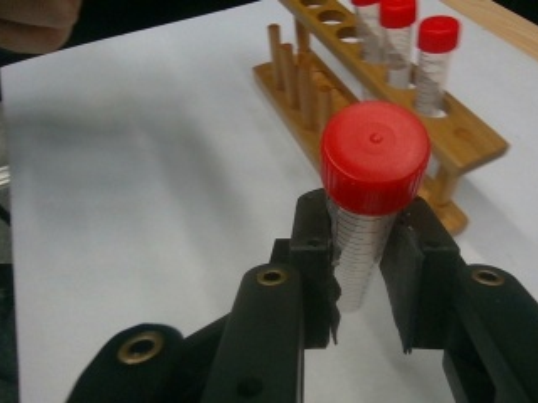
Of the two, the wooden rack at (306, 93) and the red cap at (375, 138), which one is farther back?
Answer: wooden rack
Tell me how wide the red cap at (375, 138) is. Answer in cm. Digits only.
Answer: 1.6
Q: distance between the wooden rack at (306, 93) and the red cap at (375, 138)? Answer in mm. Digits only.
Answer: 233
